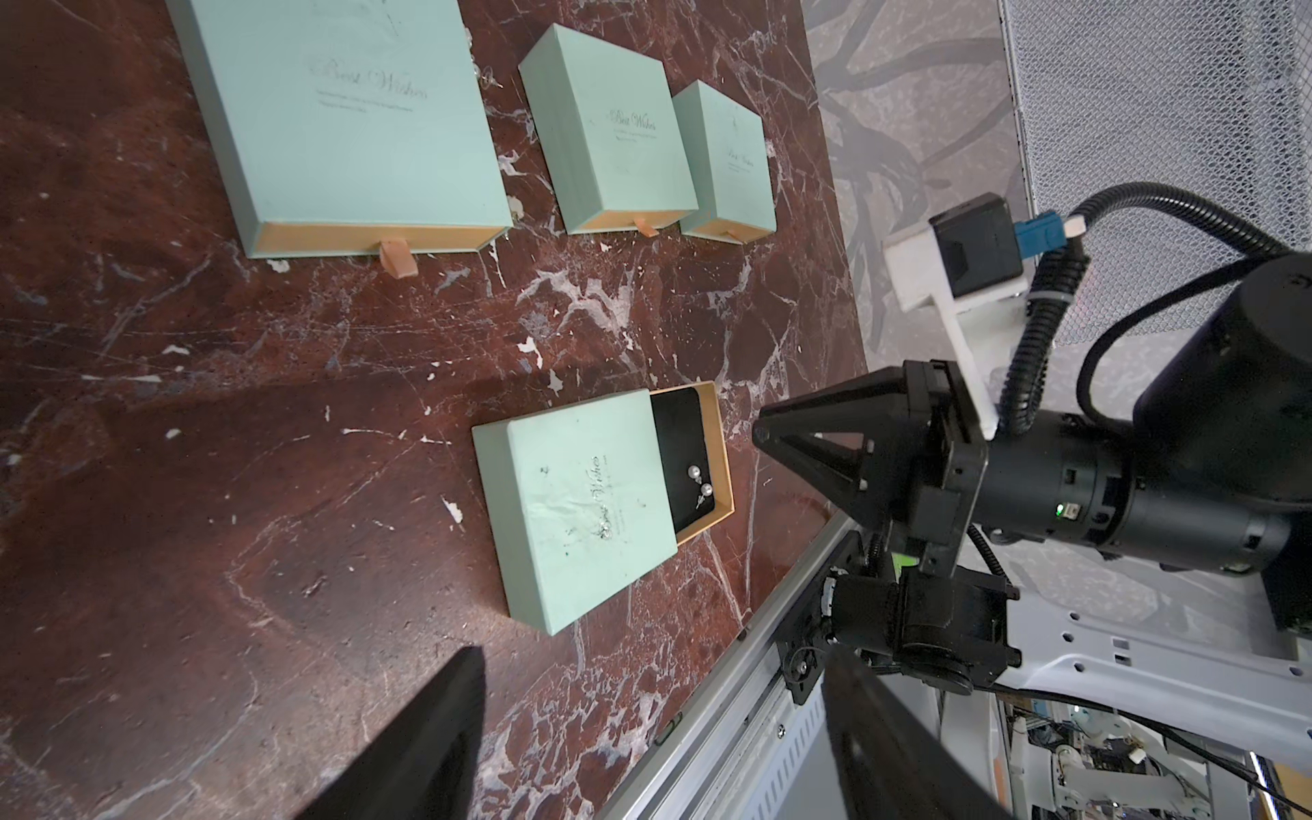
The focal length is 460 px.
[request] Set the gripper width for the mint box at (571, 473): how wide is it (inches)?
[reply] 3.8
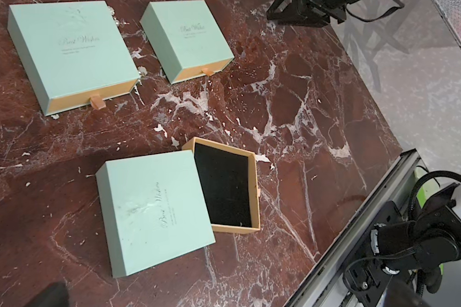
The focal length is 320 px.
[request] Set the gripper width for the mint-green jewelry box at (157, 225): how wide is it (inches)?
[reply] 3.8
